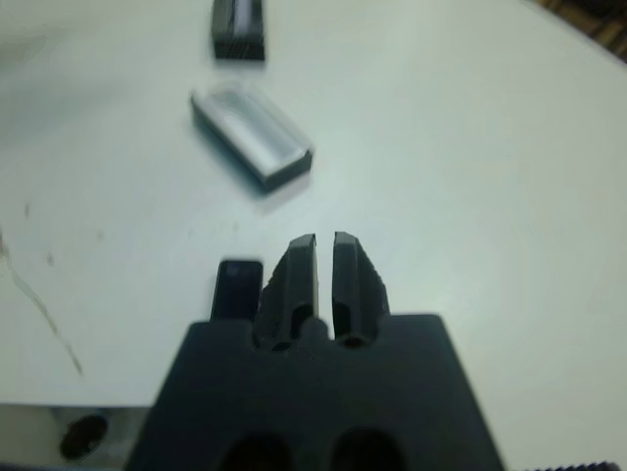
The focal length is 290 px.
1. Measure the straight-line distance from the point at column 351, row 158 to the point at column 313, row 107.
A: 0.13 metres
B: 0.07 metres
B
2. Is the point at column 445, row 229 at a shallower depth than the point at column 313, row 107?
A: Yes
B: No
A
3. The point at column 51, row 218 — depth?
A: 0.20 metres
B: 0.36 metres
A
